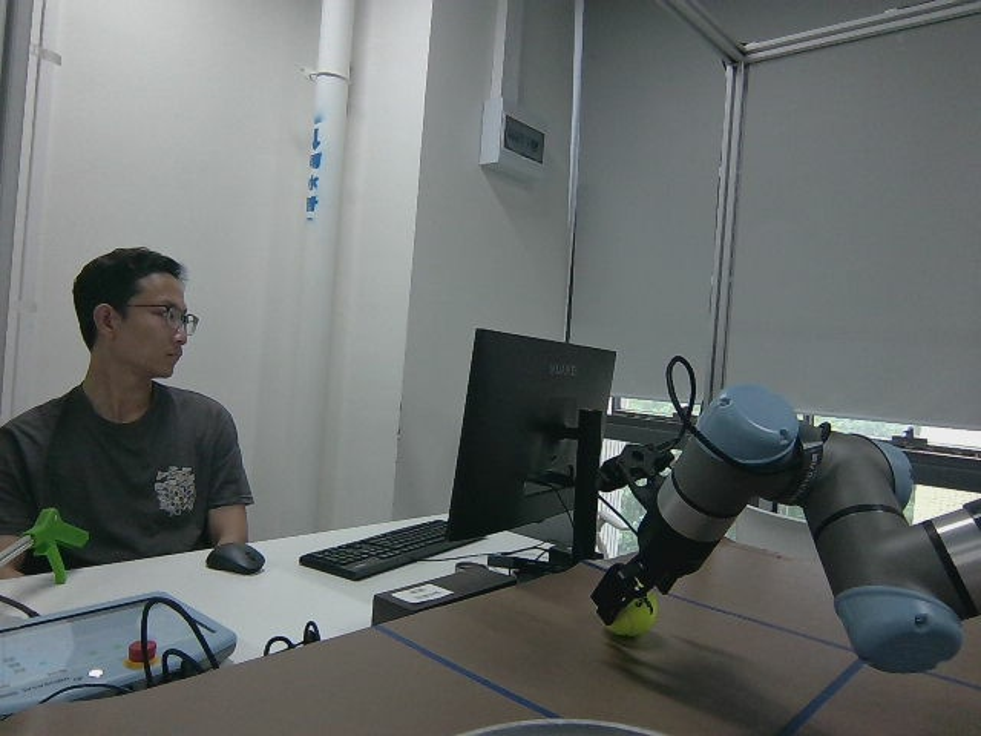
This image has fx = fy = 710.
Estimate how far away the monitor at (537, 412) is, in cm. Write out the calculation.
Physical size ≈ 31.3 cm
Endpoints: (522, 524), (548, 341)
Size in pixels = √((548 - 522)² + (524 - 341)²) = 185 px
Distance = focal length · physical size / size in pixels = 710 · 31.3 / 185 = 120.1 cm
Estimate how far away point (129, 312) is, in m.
1.317
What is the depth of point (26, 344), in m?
2.014
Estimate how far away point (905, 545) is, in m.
0.544
